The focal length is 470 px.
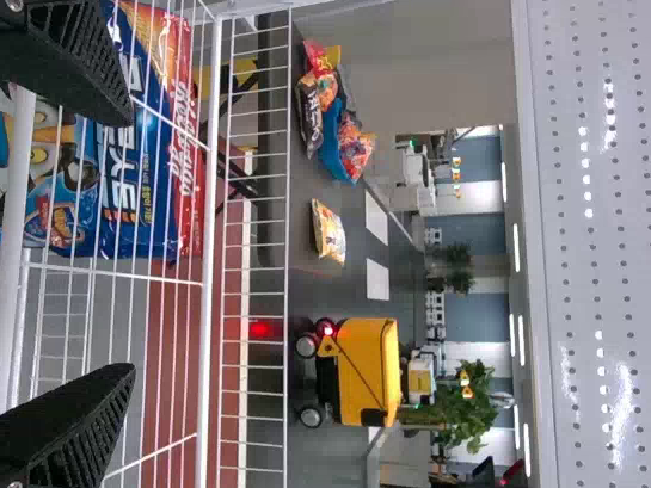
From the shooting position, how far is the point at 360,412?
3.27 metres

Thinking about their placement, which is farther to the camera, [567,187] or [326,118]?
[326,118]

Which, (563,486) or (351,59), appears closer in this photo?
(563,486)

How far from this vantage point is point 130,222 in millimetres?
489

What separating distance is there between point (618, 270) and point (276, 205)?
2.995ft

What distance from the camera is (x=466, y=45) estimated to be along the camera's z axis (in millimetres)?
1626

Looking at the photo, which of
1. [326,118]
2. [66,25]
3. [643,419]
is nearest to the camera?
[66,25]

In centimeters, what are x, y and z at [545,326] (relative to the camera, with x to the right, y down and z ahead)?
(20.3, 7.7, 43.6)

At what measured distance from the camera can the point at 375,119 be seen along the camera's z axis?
2212mm

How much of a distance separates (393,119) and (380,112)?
0.312 ft

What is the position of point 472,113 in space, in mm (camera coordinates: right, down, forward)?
(656, -584, 2106)

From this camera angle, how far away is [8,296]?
29.5 centimetres

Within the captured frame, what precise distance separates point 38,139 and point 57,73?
40.1 centimetres

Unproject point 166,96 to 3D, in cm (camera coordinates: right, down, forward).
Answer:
(-17.3, -16.2, 51.0)

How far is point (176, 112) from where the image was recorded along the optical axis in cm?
52.0

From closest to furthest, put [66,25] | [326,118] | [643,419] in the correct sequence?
1. [66,25]
2. [643,419]
3. [326,118]

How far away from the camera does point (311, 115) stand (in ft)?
4.66

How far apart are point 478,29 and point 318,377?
8.485 feet

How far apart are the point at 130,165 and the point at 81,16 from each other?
0.39 metres

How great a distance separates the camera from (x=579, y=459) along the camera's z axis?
1.360 feet

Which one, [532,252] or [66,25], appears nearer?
[66,25]

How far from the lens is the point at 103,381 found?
0.472 feet

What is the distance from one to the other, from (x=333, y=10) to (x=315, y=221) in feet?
2.62
